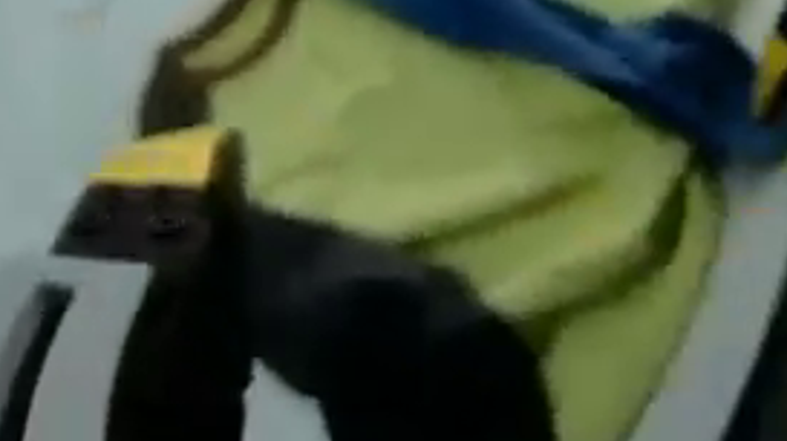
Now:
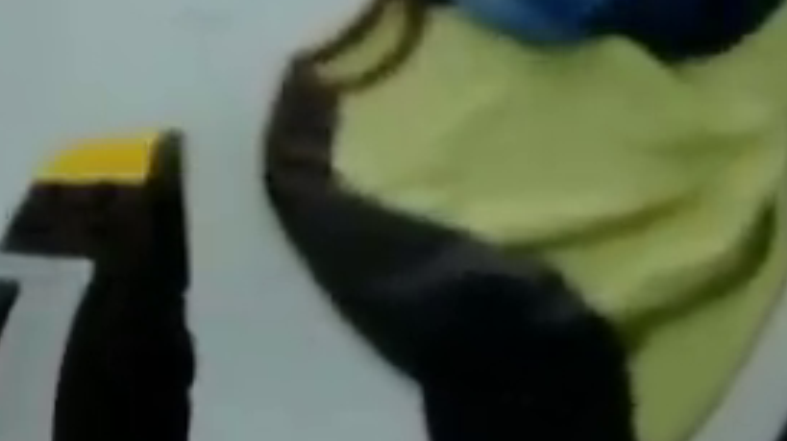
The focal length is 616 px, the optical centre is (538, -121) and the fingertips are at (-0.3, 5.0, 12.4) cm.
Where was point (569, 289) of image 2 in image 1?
[466, 287]
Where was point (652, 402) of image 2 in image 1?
[573, 406]
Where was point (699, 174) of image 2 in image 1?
[601, 151]
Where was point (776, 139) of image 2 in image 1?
[685, 110]
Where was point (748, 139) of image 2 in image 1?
[653, 111]
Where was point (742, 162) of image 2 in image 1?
[648, 137]
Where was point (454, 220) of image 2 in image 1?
[336, 216]
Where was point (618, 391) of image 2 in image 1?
[535, 398]
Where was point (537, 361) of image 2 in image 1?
[440, 371]
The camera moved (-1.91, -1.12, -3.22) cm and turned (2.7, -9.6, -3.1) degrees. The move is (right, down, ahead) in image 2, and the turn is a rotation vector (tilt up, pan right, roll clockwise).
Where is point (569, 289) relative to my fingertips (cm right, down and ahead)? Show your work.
In image 1: (466, 287)
Lens distortion: too large to triangulate
Depth ≈ 24.9 cm
Right of the camera ≈ 1.5 cm
Down from the camera ≈ 19.9 cm
From the fingertips = (right, down, depth) - fingertips = (1.5, 19.9, 24.9) - (-0.3, 5.0, 12.4) = (1.8, 14.9, 12.5) cm
Between the fingers? no
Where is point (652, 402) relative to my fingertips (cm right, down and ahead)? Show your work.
In image 1: (573, 406)
Lens distortion: too large to triangulate
Depth ≈ 19.6 cm
Right of the camera ≈ 5.1 cm
Down from the camera ≈ 23.4 cm
From the fingertips = (right, down, depth) - fingertips = (5.1, 23.4, 19.6) - (-0.3, 5.0, 12.4) = (5.4, 18.4, 7.2) cm
Between the fingers? no
